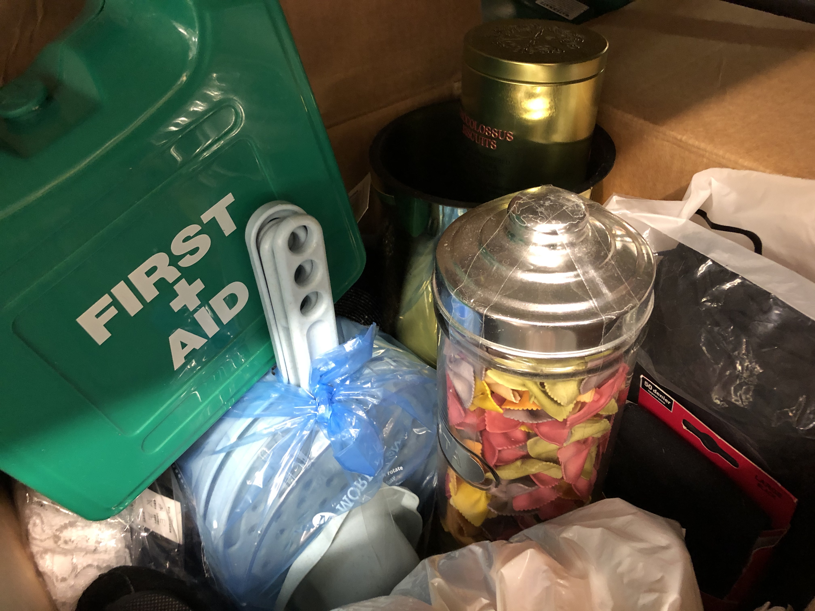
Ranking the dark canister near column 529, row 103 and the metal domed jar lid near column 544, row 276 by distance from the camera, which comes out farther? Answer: the dark canister
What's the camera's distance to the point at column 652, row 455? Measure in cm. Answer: about 46.8 cm
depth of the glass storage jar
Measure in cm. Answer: about 36.3 cm
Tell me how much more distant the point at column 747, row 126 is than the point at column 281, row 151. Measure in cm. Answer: about 7.7 cm
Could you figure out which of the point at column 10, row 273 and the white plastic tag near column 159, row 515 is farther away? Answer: the white plastic tag near column 159, row 515
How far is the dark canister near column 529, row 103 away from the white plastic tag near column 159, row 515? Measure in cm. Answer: about 32.6 cm
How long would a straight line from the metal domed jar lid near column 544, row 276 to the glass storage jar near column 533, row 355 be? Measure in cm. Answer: about 3.8 cm
